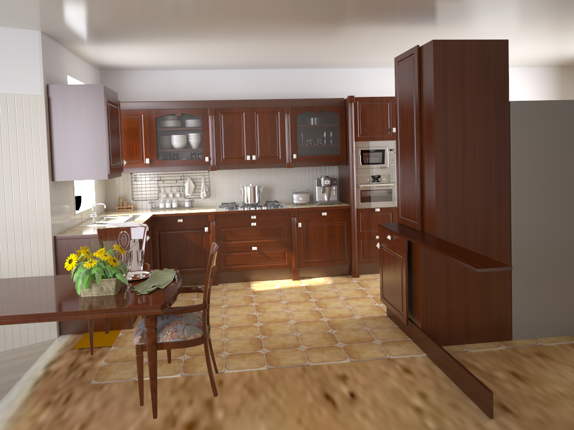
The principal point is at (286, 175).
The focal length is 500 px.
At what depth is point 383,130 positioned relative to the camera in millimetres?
5615

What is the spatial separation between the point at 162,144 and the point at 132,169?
43cm

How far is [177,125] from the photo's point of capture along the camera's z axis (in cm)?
544

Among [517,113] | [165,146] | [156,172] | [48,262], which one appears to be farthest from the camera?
[156,172]

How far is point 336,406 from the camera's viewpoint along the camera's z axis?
110 inches

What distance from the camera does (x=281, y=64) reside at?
18.6 feet

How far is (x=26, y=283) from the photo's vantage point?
274cm

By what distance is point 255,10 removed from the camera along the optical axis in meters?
3.50

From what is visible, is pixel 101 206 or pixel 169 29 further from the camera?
pixel 101 206

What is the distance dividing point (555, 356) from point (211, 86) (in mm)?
4390

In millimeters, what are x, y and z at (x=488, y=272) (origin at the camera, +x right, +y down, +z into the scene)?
(1459, 707, 3589)

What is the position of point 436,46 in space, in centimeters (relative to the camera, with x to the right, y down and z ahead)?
(104, -90, 347)

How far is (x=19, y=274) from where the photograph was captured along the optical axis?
3.82m

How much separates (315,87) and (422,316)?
3.35m

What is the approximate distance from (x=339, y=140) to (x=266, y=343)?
8.77 ft

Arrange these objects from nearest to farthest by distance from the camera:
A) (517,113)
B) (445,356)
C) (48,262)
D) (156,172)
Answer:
(445,356) → (517,113) → (48,262) → (156,172)

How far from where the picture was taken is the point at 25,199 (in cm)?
383

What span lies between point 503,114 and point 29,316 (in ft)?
10.5

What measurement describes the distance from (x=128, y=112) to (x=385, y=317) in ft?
11.1

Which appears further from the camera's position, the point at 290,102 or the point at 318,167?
the point at 318,167

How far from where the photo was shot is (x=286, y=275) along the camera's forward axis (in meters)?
5.57

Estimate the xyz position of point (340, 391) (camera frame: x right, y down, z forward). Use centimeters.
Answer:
(32, 130, 297)

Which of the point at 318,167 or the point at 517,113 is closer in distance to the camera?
the point at 517,113
